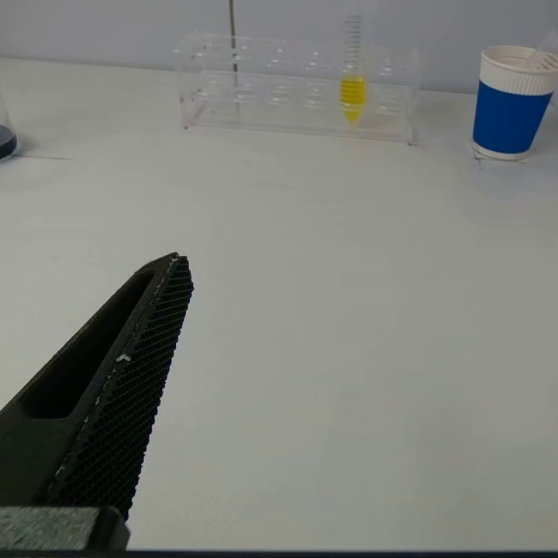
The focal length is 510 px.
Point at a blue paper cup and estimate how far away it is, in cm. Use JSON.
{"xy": [515, 90], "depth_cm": 45.1}
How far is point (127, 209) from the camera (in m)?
0.387
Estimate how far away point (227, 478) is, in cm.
22.3
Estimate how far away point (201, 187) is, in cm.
42.2
